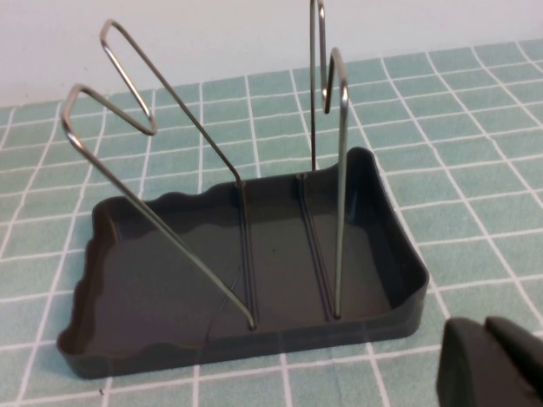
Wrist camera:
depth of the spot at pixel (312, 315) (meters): 0.324
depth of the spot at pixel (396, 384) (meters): 0.285
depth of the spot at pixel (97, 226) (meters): 0.376
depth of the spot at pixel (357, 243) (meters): 0.370
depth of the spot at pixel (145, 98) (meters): 0.558
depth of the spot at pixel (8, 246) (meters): 0.388
